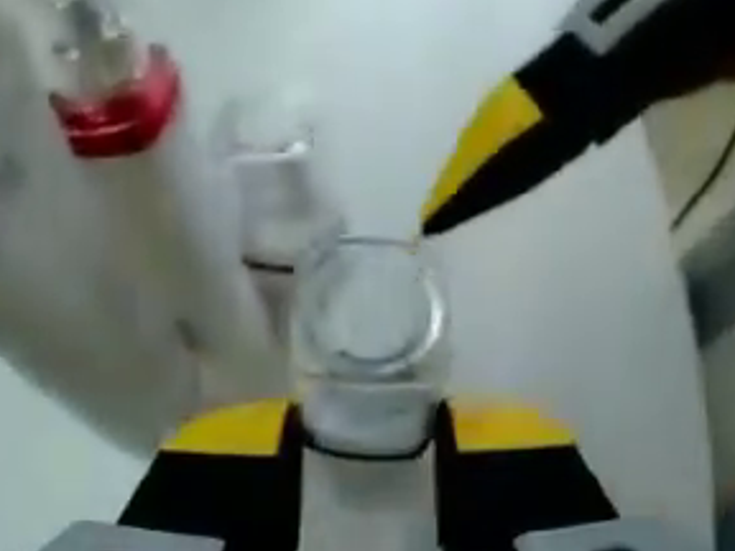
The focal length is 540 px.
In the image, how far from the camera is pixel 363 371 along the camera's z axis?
8.7 centimetres

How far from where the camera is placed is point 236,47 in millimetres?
380

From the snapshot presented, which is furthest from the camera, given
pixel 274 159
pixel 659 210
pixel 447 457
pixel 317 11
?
pixel 317 11

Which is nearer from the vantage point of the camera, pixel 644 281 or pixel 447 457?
pixel 447 457

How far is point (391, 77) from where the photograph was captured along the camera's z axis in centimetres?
34.1

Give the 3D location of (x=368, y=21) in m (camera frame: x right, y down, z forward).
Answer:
(0.002, -0.199, 0.394)

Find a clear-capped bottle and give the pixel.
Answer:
[371,337]

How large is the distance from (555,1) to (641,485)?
1.303ft

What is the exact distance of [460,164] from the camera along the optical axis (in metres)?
0.145

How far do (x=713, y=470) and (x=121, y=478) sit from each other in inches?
9.27

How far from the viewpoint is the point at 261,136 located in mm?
124

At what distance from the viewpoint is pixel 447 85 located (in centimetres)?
33.3

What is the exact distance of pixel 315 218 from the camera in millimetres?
138

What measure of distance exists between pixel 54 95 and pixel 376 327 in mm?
93

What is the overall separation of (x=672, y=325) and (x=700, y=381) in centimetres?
3.0

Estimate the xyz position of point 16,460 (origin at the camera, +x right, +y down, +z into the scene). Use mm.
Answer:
(-146, 88, 188)

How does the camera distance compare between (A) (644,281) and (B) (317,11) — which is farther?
(B) (317,11)

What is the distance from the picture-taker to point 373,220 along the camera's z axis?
0.266 meters
